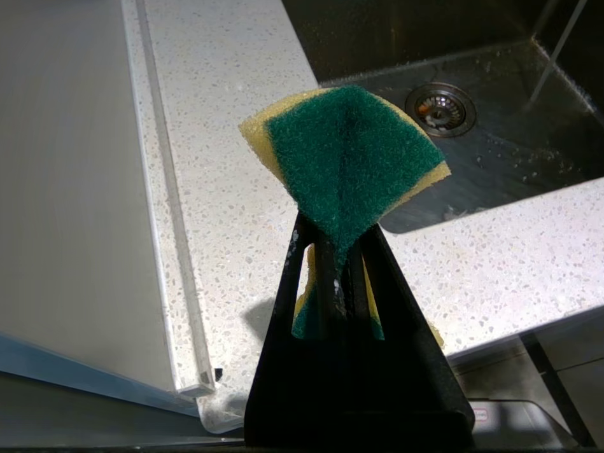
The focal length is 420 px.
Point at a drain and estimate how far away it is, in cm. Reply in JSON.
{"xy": [440, 108], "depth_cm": 69.9}
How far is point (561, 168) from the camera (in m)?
0.639
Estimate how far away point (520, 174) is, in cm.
63.8
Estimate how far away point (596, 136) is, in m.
0.662
